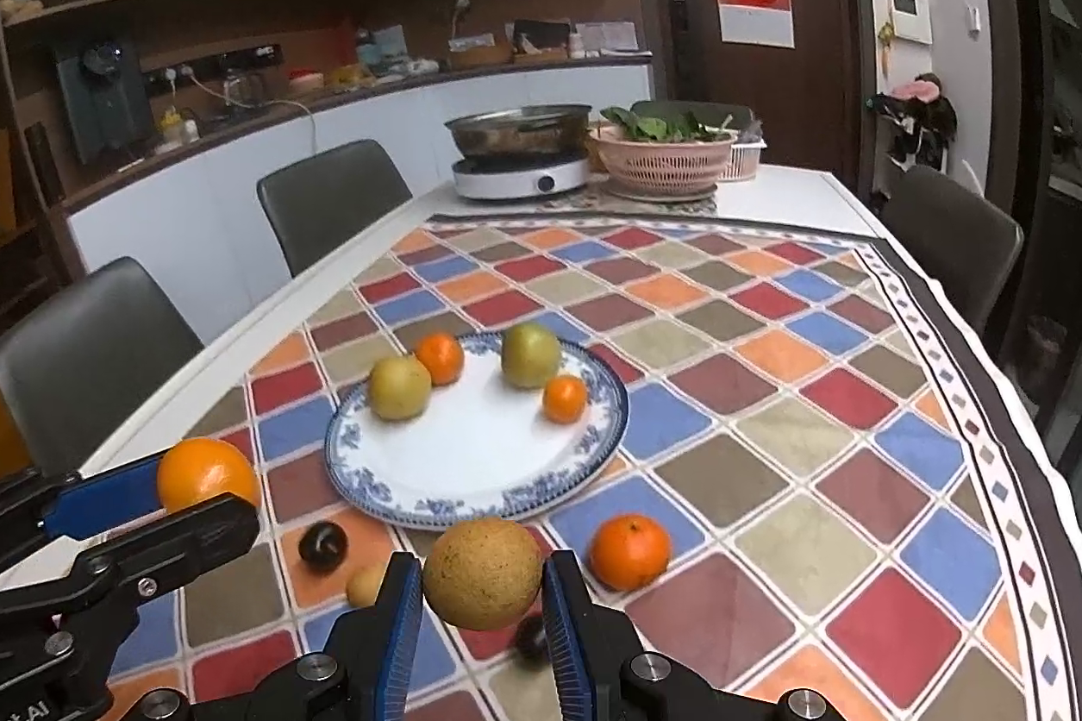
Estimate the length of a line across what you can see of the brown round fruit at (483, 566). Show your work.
Actual span ≈ 2.6 cm
Edge pixels: (483, 517), (483, 631)
Span in the image = 631 − 517 = 114 px
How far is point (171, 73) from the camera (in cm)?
116.0
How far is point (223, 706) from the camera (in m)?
0.070
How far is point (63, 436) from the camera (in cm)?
68.1
